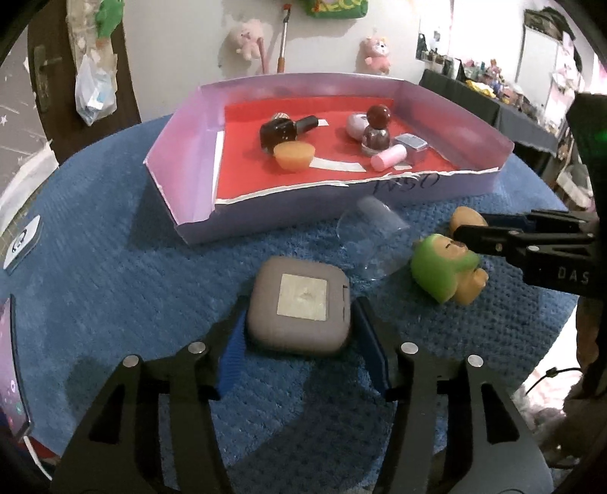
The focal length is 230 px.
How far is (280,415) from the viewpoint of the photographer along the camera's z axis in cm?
8.7

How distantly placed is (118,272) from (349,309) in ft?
0.531

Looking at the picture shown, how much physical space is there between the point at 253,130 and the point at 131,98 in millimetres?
1274

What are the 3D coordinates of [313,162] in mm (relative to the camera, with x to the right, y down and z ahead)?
(12, -77, 217)

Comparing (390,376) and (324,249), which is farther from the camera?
(324,249)

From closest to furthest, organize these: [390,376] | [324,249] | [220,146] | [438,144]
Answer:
[390,376] < [324,249] < [220,146] < [438,144]

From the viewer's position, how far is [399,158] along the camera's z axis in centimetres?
21.0

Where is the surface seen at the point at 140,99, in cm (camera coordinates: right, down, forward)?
(-94.5, -84.3, 94.3)

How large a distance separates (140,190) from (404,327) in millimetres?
259

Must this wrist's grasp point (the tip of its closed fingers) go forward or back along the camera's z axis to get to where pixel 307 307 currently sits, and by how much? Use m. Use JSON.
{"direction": "back", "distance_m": 0.028}

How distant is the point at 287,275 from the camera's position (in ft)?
0.366

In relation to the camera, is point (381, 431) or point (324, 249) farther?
point (324, 249)

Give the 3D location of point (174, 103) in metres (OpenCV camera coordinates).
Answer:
(-0.748, -0.816, 1.055)

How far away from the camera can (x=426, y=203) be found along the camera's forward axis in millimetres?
182

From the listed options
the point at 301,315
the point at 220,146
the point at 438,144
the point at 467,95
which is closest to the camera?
the point at 301,315

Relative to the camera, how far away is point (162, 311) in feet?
0.391

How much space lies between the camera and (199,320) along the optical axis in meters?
0.117

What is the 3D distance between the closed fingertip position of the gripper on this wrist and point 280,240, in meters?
0.046

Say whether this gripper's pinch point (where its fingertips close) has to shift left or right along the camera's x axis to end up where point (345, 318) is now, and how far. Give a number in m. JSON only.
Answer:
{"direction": "right", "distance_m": 0.021}

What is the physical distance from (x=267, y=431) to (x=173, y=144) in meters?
0.187

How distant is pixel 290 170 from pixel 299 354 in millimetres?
153

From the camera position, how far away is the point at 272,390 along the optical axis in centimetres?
9.5

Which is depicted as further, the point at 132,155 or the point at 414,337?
the point at 132,155

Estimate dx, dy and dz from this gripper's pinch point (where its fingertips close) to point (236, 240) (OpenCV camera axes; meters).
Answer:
(-0.043, -0.036, 0.024)

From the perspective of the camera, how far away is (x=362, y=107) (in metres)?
0.306

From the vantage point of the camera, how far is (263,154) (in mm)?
228

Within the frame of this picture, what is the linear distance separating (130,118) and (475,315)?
151.0 centimetres
